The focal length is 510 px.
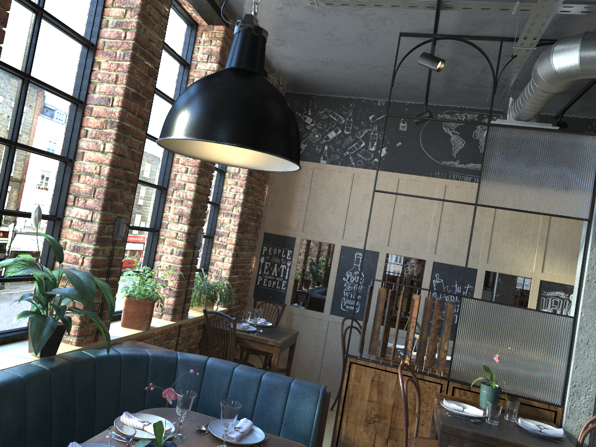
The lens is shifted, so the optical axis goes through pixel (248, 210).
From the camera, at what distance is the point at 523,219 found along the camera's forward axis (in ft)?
17.0

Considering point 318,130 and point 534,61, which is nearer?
point 534,61

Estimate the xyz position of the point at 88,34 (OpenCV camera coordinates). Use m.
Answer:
(-0.94, -1.02, 2.97)

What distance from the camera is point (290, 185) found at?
5908 mm

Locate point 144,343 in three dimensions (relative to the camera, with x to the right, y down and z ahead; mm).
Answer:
(-676, 859, 3303)

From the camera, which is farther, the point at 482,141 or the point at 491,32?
the point at 482,141

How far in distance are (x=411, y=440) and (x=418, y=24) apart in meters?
2.90

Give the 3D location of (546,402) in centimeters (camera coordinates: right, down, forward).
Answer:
(200, 129, 344)

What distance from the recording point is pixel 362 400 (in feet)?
12.4

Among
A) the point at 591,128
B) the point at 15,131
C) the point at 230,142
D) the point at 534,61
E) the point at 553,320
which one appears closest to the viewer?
the point at 230,142

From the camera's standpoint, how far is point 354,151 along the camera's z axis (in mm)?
5745

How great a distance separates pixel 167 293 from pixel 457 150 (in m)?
3.42

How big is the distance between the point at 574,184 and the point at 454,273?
197 centimetres

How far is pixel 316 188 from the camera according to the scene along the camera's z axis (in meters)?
5.81

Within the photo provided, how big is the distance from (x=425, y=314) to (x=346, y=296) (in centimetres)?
191

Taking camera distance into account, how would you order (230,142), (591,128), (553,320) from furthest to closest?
(591,128) > (553,320) > (230,142)

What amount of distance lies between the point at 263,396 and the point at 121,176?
1503 millimetres

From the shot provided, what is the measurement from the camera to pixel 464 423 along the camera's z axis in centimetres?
300

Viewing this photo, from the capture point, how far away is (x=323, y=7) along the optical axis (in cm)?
375

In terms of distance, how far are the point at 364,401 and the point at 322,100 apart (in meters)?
3.42

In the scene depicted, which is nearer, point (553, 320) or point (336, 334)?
point (553, 320)

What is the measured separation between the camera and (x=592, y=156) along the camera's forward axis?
3.52m

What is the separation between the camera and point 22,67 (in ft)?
8.34
